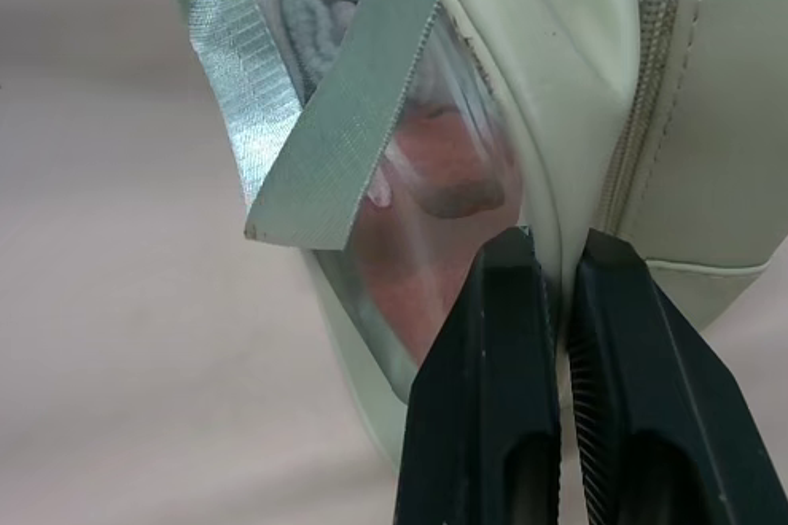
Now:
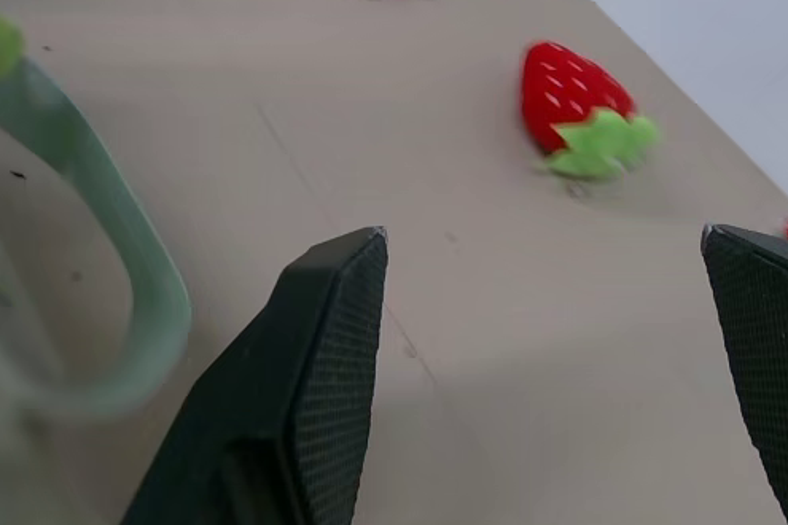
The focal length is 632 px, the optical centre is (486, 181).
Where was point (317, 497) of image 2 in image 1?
on the gripper
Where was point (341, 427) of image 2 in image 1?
on the gripper
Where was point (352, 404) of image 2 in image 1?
on the gripper
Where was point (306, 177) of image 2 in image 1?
hidden
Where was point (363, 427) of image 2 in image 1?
on the gripper
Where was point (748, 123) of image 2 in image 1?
out of view
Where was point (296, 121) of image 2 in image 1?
out of view
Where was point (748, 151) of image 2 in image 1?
out of view
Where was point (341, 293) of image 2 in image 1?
on the gripper
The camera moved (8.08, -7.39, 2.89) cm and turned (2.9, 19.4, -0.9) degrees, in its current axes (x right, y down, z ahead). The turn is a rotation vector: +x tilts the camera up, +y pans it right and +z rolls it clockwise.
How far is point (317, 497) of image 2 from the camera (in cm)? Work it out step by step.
Same point in image 1: it moves with the camera, so can't triangulate
Depth by eye ≈ 6.5 cm
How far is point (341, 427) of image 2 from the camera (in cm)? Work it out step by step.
Same point in image 1: it moves with the camera, so can't triangulate
Depth by eye ≈ 7.2 cm
